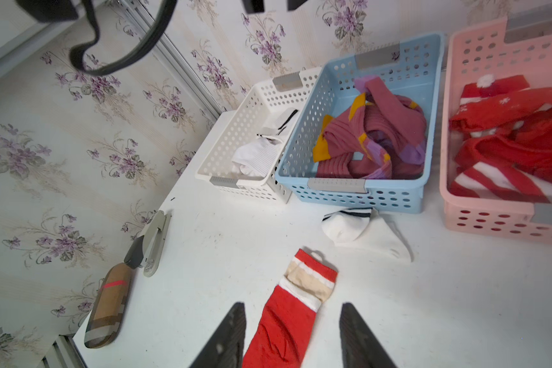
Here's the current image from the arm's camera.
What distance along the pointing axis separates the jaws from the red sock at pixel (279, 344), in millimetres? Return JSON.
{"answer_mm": 106}
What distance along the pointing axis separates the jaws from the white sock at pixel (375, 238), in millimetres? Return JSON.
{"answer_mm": 172}
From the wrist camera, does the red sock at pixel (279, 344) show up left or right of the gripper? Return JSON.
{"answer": "left"}
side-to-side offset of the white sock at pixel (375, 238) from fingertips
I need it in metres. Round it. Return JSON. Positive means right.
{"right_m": 0.11}
